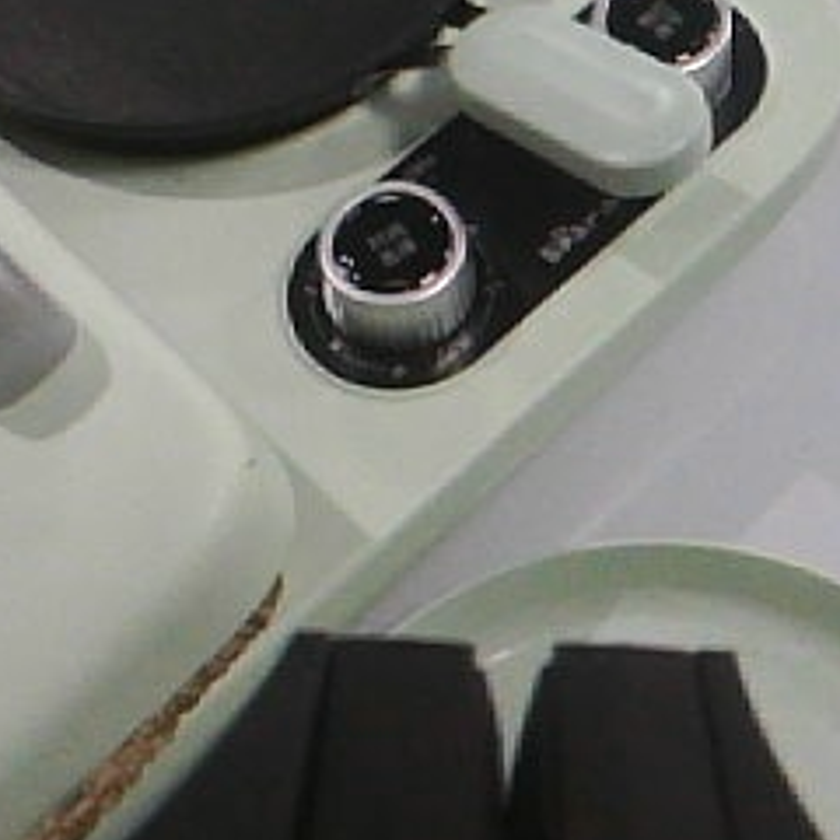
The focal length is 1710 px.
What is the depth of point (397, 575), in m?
0.380
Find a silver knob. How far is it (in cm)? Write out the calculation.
Position in the image: (393, 246)
Endpoints: (384, 185), (408, 351)
Apparent size = √((408 - 384)² + (351 - 185)²) = 168 px
Actual size ≈ 3.6 cm
Distance from the camera = focal length × actual size / apparent size = 1710 × 3.6 / 168 = 36.6 cm
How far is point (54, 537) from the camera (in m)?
0.308
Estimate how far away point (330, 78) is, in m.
0.389
